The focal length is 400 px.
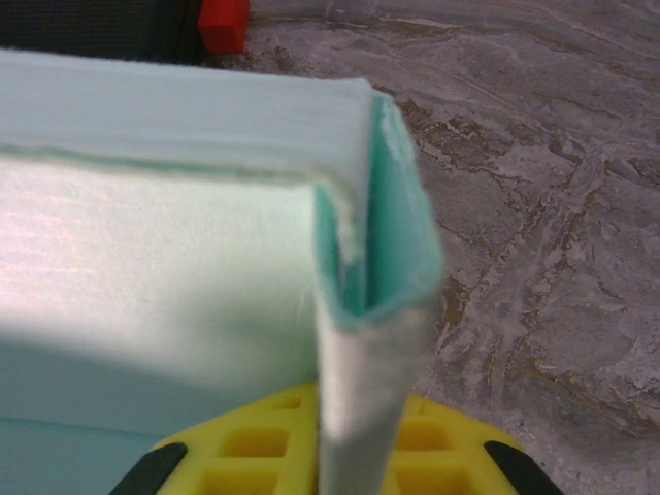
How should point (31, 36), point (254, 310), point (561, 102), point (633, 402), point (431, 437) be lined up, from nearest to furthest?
1. point (431, 437)
2. point (254, 310)
3. point (633, 402)
4. point (31, 36)
5. point (561, 102)

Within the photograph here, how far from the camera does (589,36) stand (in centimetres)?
33.0

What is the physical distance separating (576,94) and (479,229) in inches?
5.68

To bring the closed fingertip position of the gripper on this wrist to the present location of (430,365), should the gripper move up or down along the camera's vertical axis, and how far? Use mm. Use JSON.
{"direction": "down", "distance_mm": 37}

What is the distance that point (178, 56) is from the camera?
0.290 metres

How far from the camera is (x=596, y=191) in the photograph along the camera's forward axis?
0.281 meters

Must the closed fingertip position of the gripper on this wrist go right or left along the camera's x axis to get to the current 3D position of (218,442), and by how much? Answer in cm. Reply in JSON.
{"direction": "left", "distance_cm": 2.0}

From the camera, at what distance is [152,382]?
0.112m

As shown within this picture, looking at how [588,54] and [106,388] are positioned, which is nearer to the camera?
[106,388]

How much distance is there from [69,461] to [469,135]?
0.982ft

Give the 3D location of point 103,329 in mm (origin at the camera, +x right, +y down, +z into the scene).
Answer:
(-58, 21, 103)

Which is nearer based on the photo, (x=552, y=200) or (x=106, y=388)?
(x=106, y=388)

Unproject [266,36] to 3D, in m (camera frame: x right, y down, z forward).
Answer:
(-0.056, -0.184, 0.349)

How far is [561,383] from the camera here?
23.8 cm

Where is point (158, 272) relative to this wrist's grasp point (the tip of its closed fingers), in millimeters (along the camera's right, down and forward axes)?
(-40, -30, -3)

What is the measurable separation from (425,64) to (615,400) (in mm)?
273

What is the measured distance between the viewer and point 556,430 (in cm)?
23.0

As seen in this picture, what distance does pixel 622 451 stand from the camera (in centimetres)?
22.5

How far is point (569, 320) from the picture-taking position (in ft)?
0.824

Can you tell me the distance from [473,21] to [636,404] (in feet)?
1.022

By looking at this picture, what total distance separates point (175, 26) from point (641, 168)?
0.349 meters

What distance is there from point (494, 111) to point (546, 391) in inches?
7.99

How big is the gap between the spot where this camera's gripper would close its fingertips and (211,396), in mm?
39

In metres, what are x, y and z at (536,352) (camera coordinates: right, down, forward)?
(0.126, 0.064, 0.246)

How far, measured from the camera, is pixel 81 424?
0.130m

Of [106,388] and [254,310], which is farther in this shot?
[106,388]

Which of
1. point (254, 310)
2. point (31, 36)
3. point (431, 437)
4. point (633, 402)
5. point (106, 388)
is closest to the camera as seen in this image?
point (431, 437)
